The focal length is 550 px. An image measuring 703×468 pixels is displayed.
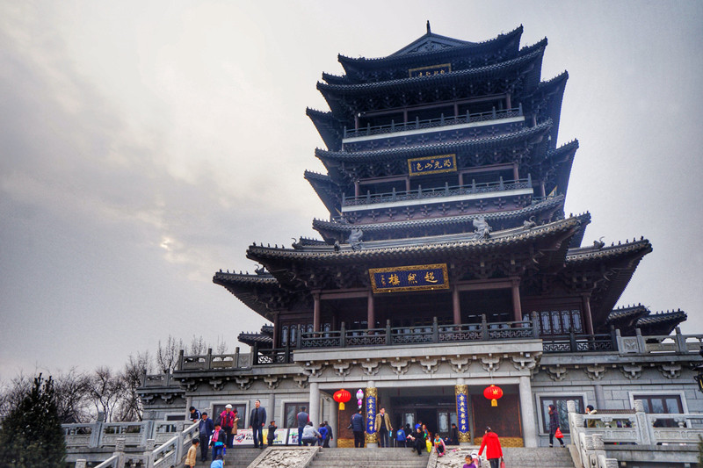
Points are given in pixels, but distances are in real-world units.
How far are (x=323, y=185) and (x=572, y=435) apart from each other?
21.4 metres

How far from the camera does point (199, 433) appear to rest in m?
17.9

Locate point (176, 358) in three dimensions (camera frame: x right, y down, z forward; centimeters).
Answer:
(-1887, 1343, 5950)

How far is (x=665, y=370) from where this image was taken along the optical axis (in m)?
21.0

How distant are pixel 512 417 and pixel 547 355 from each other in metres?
2.90

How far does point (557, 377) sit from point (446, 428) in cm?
511

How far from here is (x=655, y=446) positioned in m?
14.6

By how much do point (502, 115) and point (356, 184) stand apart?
9.09m

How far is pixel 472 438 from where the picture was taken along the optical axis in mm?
21875

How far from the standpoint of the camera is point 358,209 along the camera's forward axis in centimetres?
3006

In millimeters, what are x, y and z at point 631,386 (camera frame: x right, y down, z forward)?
(10769, 5883, 21266)

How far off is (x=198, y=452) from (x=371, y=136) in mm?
19950

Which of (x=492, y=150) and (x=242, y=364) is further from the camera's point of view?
(x=492, y=150)

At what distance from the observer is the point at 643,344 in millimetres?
21281

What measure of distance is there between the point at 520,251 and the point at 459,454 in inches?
344

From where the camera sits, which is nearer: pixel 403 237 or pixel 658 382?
pixel 658 382

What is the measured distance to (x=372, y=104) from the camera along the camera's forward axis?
33812 mm

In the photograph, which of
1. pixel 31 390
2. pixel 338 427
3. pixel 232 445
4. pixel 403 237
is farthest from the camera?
pixel 403 237

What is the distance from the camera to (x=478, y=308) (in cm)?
2459

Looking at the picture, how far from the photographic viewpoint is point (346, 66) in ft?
116

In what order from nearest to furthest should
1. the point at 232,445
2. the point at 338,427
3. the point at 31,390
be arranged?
the point at 31,390 < the point at 232,445 < the point at 338,427

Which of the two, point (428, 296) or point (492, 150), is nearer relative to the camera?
point (428, 296)

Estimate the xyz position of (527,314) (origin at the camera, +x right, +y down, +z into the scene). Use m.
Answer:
(7.72, 3.54, 24.22)
